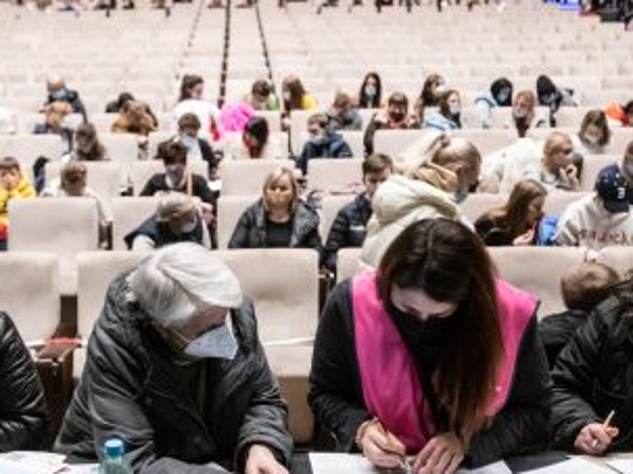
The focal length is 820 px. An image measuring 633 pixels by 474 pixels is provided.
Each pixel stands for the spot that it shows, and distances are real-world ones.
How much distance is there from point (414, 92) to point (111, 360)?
786cm

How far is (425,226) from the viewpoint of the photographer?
1.81 meters

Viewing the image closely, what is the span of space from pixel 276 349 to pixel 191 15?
14.2 metres

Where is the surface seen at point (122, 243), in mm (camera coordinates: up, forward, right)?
(-38, 4892, -1189)

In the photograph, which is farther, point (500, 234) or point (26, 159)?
point (26, 159)

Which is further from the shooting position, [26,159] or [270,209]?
[26,159]

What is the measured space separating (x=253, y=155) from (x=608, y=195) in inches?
126

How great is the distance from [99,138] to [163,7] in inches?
433

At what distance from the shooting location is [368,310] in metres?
1.95

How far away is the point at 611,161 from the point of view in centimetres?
601

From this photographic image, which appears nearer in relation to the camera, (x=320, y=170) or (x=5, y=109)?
(x=320, y=170)

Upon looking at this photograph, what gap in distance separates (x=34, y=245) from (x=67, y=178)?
522 millimetres

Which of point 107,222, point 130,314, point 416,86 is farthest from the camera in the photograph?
point 416,86

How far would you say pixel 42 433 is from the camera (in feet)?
6.88

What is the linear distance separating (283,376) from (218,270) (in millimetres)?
1031

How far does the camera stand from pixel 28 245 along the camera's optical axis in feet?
15.1

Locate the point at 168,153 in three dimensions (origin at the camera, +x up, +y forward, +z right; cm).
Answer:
(53, 514, -95)

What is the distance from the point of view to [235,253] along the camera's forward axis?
11.8 ft

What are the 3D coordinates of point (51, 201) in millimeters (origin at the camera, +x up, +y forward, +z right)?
(206, 4592, -1535)

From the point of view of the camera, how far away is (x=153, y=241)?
13.2ft

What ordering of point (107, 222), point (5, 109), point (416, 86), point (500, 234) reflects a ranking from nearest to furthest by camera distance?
1. point (500, 234)
2. point (107, 222)
3. point (5, 109)
4. point (416, 86)

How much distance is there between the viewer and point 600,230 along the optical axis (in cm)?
418

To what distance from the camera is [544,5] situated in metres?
16.8
